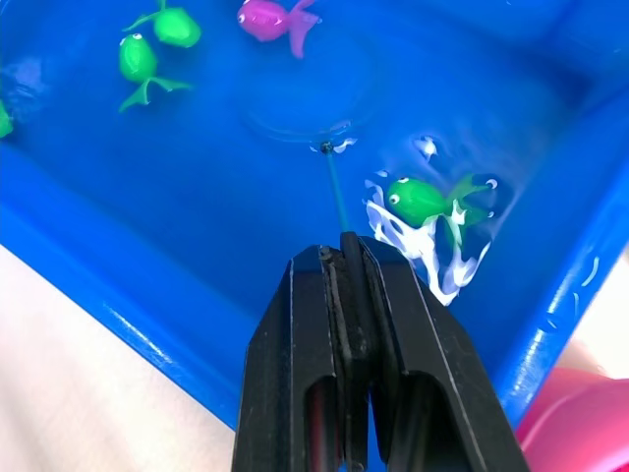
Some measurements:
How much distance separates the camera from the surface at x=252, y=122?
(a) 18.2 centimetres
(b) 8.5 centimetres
a

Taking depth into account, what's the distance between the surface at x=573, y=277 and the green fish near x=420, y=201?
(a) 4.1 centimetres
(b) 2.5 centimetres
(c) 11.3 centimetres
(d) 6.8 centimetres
d

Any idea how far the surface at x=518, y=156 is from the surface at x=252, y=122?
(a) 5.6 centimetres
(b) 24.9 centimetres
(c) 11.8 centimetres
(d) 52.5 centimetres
c

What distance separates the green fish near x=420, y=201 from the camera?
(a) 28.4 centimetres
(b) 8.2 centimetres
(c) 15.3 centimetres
c

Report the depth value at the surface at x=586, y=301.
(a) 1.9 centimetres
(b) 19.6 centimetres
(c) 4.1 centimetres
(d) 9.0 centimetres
d

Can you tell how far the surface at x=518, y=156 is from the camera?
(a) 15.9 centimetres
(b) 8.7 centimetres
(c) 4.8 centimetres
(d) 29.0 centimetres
a

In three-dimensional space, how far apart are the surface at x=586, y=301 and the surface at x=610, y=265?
1.1 centimetres

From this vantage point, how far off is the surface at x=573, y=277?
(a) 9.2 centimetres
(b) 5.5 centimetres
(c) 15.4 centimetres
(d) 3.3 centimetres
a

